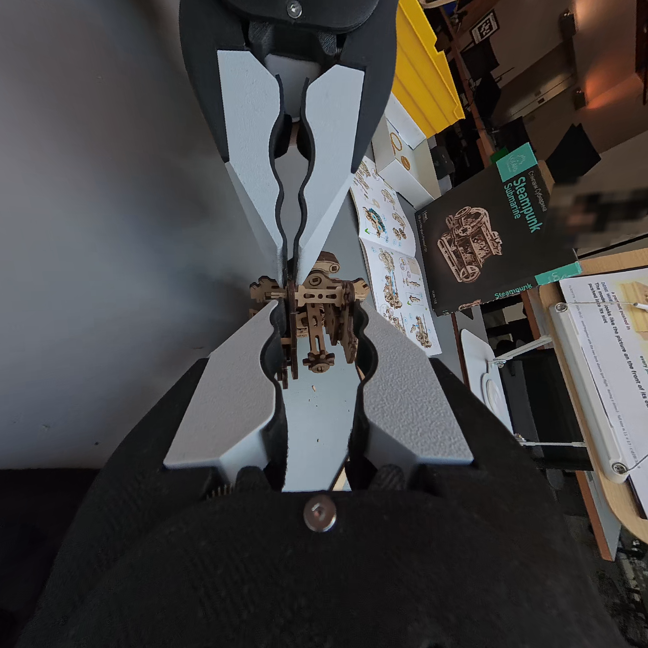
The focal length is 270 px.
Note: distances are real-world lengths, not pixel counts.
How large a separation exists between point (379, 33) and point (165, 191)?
14.4 centimetres

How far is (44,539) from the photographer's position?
92 millimetres

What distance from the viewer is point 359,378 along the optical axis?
0.841ft

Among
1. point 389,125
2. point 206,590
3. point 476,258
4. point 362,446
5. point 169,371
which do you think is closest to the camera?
point 206,590

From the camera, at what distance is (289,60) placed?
127 millimetres

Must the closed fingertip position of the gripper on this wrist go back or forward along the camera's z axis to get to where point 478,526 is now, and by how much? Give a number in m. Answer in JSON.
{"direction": "back", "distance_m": 0.105}

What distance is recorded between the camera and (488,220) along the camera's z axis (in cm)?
38.2

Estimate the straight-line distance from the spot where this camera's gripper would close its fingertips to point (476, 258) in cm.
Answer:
32.5

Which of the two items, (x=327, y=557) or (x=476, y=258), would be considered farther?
(x=476, y=258)

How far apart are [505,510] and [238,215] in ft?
0.732

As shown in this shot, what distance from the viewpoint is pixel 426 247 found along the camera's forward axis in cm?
44.9

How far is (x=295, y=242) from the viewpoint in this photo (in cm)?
13.9

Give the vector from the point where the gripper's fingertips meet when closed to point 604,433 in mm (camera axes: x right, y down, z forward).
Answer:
(312, 134, 148)

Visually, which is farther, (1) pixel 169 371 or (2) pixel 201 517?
(1) pixel 169 371

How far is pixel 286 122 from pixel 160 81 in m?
0.121

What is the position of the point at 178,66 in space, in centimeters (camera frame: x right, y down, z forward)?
(-11.2, -19.8, 21.0)

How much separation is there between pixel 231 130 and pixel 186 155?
98mm

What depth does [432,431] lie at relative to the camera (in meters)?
0.069

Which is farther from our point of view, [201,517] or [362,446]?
[362,446]

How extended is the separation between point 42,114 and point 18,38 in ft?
0.142

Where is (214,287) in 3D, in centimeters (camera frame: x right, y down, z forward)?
(-7.3, -2.5, 18.0)

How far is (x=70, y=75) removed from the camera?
0.506 ft

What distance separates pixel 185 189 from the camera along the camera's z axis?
0.185m

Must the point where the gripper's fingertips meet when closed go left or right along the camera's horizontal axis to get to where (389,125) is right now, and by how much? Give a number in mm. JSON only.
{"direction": "right", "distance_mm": 125}

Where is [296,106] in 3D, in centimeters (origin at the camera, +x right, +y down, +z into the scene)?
(-1.5, -11.5, 14.4)

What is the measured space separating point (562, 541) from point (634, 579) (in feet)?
20.888

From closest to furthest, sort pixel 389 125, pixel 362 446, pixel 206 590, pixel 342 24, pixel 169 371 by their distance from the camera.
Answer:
1. pixel 206 590
2. pixel 362 446
3. pixel 342 24
4. pixel 169 371
5. pixel 389 125
